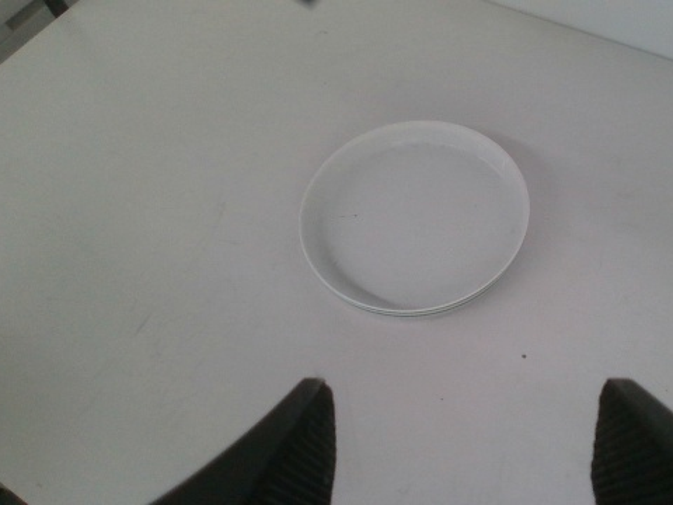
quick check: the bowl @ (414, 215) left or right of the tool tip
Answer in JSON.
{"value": "left"}
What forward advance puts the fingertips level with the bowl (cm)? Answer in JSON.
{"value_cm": 41.1}
